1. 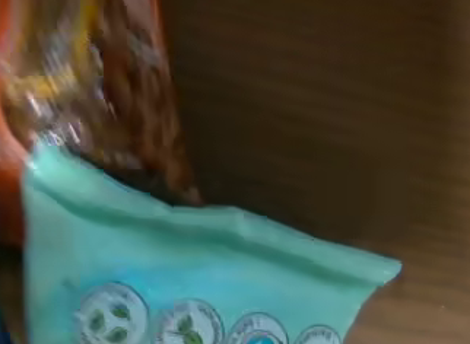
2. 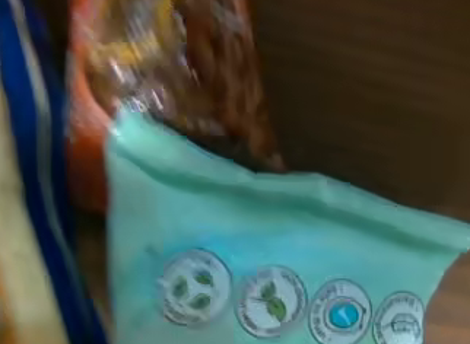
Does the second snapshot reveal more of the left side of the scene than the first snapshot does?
Yes
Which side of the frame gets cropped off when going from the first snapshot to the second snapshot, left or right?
Right
